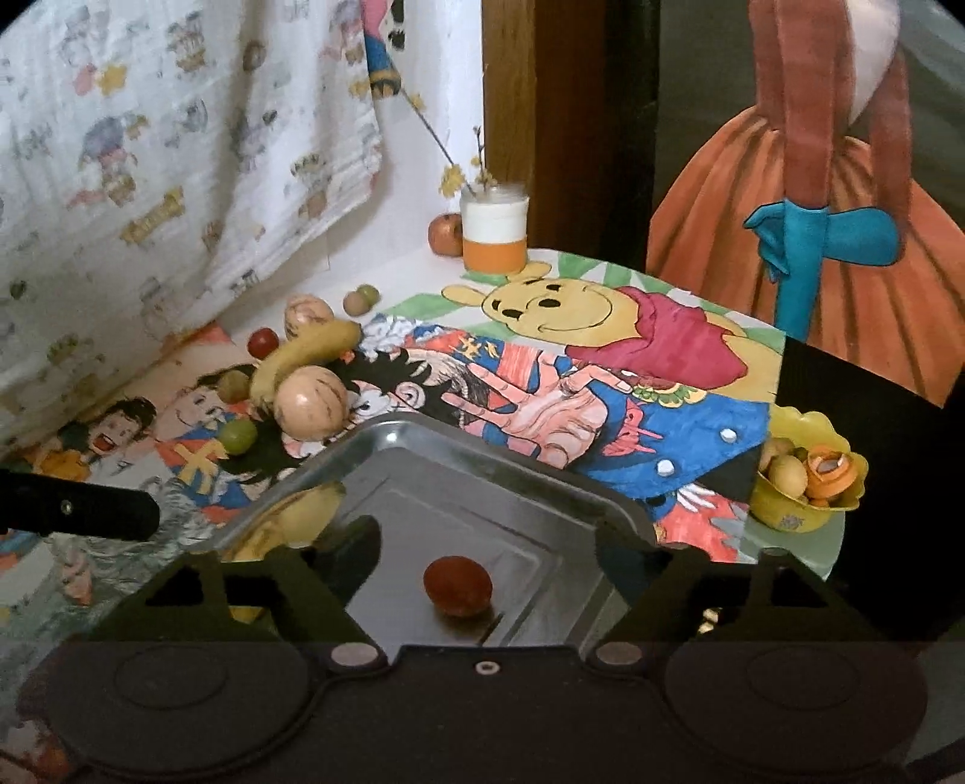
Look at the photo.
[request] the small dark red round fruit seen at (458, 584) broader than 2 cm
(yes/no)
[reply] yes
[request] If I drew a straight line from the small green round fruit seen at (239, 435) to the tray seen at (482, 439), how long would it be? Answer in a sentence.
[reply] It's about 17 cm.
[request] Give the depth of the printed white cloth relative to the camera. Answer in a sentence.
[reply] Its depth is about 26 cm.
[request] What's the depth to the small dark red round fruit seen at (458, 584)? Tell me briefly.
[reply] Approximately 19 cm.
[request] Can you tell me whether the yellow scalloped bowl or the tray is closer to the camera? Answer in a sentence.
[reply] That would be the tray.
